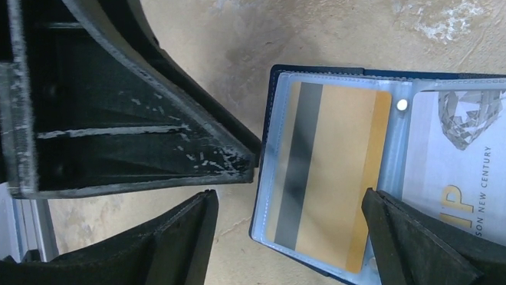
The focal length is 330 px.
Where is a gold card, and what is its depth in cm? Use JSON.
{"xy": [336, 114], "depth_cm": 16.4}
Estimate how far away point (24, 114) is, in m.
0.113
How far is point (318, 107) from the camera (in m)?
0.169
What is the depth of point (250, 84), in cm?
21.8
